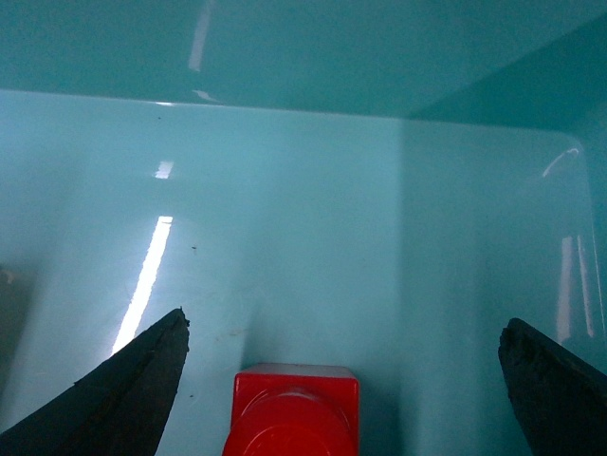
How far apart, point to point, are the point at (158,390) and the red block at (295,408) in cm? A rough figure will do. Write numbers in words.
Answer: three centimetres
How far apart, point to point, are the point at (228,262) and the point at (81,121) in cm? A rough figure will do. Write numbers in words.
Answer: nine centimetres
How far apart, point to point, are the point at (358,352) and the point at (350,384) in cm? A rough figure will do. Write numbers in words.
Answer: four centimetres
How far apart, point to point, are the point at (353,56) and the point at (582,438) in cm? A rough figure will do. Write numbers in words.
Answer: twelve centimetres
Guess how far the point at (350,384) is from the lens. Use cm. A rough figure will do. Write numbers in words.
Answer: nine centimetres
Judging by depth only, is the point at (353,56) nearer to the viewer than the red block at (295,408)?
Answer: no
